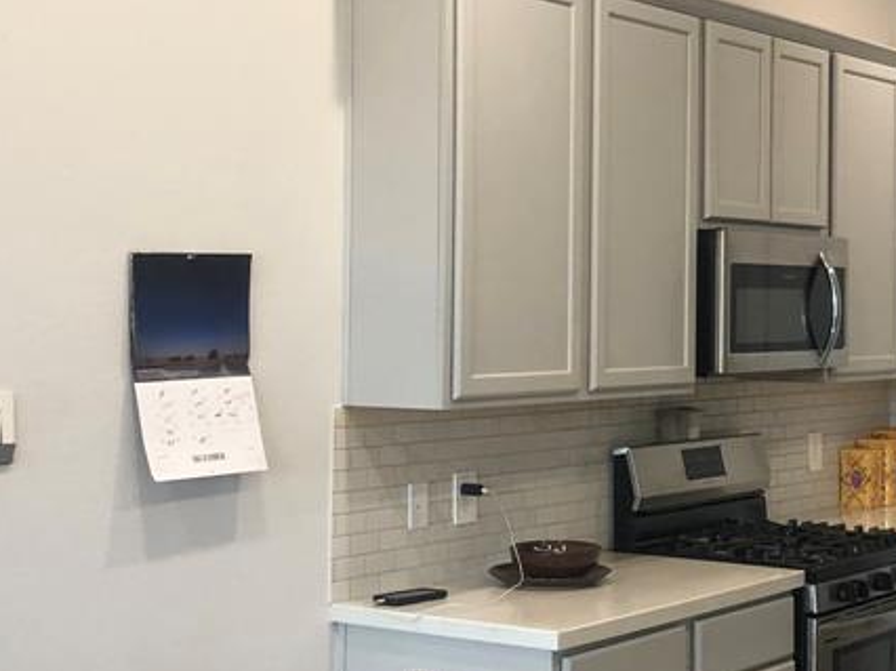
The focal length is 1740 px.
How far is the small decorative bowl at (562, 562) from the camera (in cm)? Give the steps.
Endpoints: (510, 559), (602, 559)
Actual size ≈ 22.8 cm
Apparent size = 602 - 510 = 92 px
Depth = focal length × actual size / apparent size = 1740 × 22.8 / 92 = 431.2 cm
